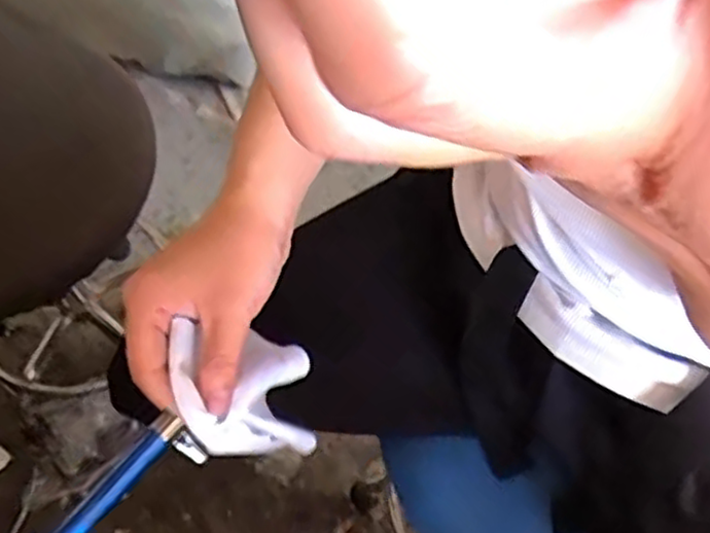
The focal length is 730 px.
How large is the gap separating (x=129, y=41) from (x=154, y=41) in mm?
46

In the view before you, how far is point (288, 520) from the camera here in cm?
100.3

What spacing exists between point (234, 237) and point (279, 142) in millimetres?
59

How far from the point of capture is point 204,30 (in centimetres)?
112.8

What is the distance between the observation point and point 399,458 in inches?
22.44

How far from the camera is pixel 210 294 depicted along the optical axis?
36.9cm

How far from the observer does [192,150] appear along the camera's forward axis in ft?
4.015

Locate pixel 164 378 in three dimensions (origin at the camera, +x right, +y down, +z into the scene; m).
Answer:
(-0.094, 0.055, 0.361)

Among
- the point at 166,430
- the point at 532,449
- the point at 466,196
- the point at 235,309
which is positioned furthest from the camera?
the point at 532,449

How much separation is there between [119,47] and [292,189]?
87.2 cm

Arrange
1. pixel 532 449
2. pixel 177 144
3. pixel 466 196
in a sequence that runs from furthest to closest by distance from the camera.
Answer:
pixel 177 144 > pixel 532 449 > pixel 466 196

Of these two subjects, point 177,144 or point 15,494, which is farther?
point 177,144

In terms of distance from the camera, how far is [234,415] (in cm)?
38.1

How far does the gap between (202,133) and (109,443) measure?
534 millimetres

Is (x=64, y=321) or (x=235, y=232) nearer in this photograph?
(x=235, y=232)

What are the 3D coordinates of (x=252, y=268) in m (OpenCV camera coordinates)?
(-0.053, 0.001, 0.380)

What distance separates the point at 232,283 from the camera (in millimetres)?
373

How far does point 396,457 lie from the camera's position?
1.873 feet

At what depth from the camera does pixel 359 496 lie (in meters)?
0.975

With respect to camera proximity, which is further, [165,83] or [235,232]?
[165,83]

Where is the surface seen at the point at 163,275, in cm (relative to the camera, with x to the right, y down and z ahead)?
(-9.6, 0.4, 36.6)

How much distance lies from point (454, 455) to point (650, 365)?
0.655 feet

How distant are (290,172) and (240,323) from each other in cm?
8.8
